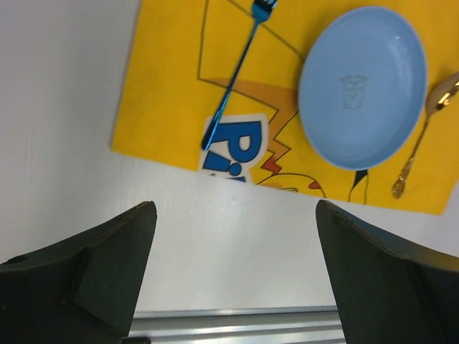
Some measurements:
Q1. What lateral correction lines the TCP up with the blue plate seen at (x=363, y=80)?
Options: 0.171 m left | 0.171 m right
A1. 0.171 m right

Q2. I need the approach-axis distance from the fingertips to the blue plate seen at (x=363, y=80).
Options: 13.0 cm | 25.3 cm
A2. 25.3 cm

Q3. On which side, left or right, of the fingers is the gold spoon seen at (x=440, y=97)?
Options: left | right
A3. right

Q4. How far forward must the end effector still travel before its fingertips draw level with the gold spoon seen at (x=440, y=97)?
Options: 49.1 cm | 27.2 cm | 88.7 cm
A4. 27.2 cm

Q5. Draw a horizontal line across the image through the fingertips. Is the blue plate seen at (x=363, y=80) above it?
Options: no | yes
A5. yes

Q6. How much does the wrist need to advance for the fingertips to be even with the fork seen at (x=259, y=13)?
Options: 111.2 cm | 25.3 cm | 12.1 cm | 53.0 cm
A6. 25.3 cm

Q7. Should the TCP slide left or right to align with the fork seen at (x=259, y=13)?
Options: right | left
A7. right

